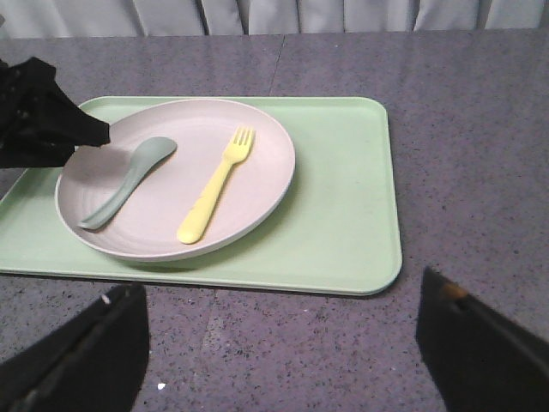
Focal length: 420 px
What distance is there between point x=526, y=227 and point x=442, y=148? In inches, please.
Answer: About 4.6 inches.
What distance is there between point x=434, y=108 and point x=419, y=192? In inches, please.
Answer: About 5.7 inches.
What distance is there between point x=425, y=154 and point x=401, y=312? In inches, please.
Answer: About 7.4 inches.
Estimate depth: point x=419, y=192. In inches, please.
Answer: About 15.7 inches.
